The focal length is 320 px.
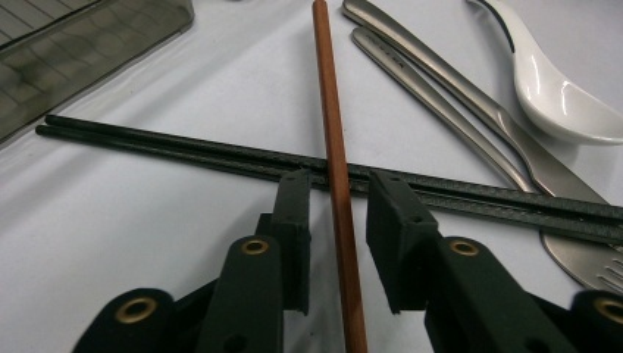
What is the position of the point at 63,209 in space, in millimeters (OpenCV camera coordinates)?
(-88, 12, 112)

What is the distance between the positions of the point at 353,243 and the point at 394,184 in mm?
21

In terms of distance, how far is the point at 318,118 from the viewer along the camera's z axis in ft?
0.478

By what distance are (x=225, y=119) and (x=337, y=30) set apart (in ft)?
0.286

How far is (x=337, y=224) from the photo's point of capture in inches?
3.76

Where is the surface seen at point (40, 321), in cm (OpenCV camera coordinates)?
(-8.1, 4.4, 9.5)

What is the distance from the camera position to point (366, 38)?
0.171m

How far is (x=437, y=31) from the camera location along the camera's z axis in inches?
7.43

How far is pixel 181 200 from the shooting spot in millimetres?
119

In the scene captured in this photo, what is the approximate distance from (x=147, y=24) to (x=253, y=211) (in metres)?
0.101

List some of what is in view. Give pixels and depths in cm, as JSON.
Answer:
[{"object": "brown wooden chopstick", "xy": [334, 158], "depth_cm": 10.7}, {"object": "steel fork", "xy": [491, 150], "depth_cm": 13.9}, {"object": "white ceramic spoon", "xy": [557, 94], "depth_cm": 15.5}]

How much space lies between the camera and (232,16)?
6.91 inches

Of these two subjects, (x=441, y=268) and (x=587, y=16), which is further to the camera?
(x=587, y=16)

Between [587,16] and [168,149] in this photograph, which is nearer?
[168,149]

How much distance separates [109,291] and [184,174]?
1.85 inches

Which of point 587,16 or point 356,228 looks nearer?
point 356,228

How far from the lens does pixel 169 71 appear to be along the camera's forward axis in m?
0.151

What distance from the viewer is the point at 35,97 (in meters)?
0.121
